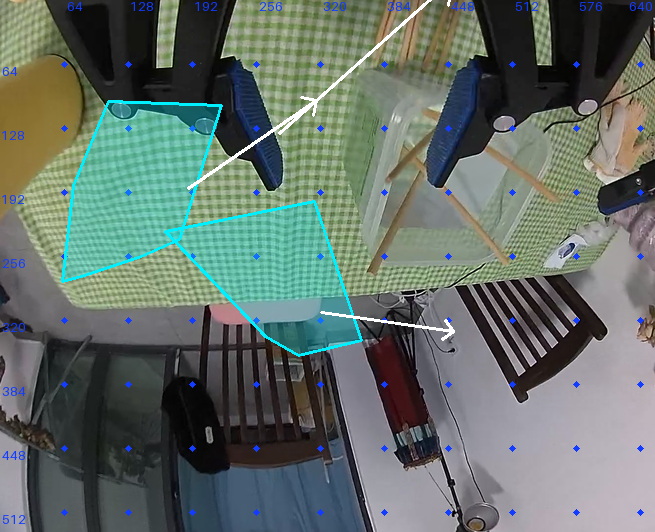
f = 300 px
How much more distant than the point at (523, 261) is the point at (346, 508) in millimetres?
1560
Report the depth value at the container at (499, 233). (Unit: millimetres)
266
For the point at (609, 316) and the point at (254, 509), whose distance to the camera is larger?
point at (254, 509)
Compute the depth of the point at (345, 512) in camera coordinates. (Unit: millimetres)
2119
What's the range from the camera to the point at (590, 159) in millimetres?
382
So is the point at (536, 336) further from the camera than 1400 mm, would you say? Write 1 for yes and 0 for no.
0
